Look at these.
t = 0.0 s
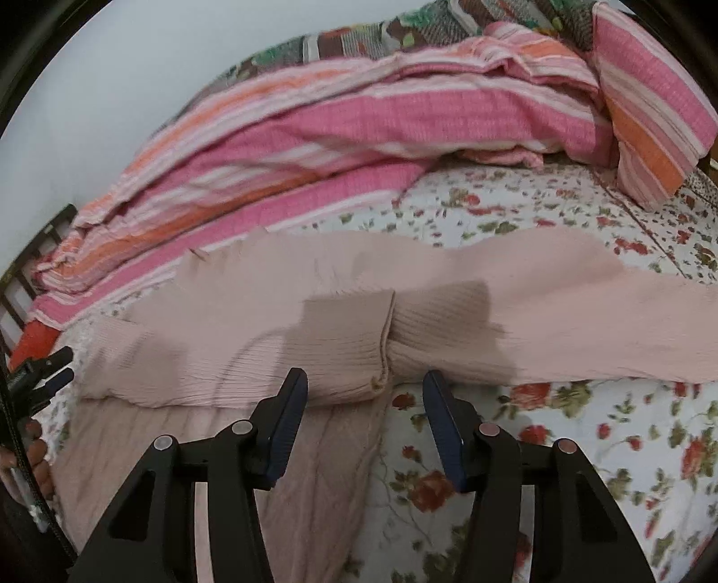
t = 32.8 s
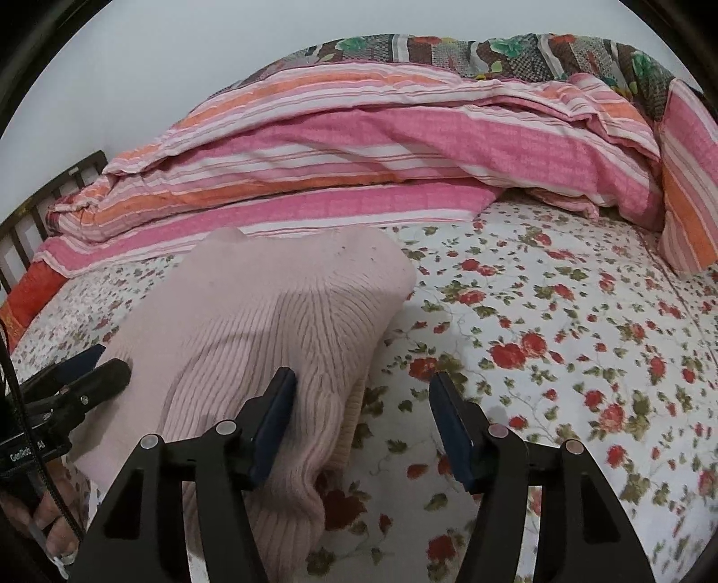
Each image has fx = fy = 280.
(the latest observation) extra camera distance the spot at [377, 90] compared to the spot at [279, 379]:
16.6 cm
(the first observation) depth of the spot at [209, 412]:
14.0 cm
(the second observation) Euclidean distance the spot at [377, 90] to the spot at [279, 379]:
34.3 cm
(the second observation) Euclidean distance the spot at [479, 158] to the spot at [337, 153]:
17.6 cm
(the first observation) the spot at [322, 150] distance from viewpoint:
29.9 cm
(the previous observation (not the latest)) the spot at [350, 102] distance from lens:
26.3 cm
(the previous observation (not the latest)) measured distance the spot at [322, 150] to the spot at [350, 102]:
7.1 cm
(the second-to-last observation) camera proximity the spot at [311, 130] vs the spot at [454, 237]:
The spot at [454, 237]
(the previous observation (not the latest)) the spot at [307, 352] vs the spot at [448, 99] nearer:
The spot at [307, 352]
